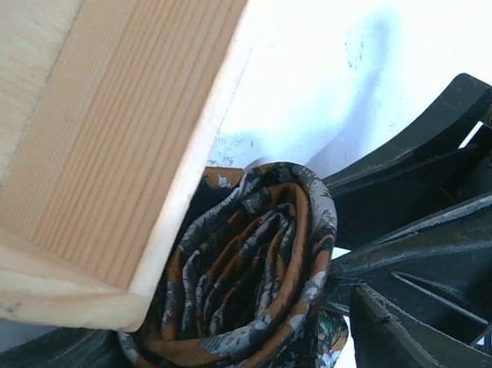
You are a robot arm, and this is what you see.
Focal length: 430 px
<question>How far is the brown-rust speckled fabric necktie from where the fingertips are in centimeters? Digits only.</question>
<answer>5.4</answer>
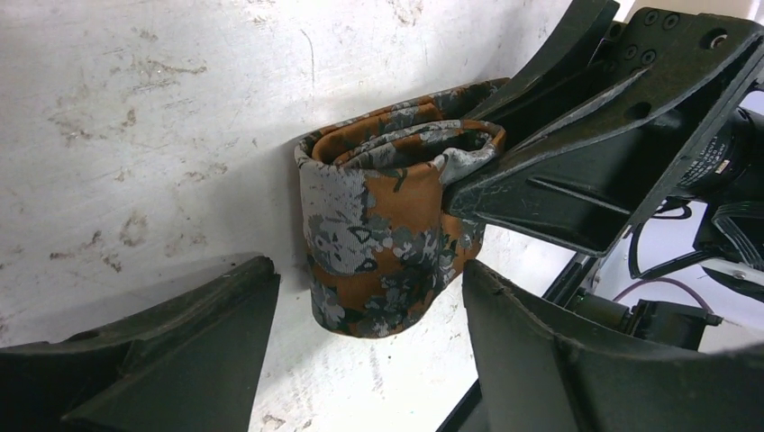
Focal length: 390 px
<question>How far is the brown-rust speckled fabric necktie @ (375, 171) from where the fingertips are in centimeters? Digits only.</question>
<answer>4.3</answer>
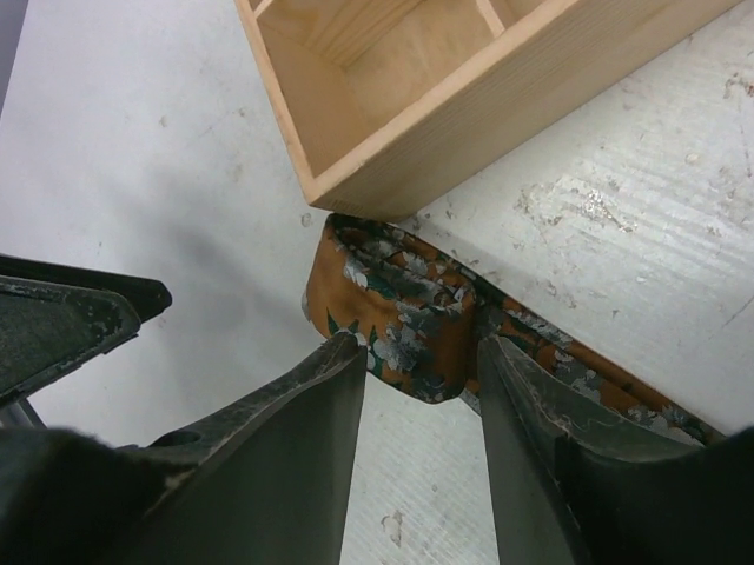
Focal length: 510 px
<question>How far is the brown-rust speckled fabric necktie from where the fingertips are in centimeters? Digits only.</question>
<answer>2.3</answer>
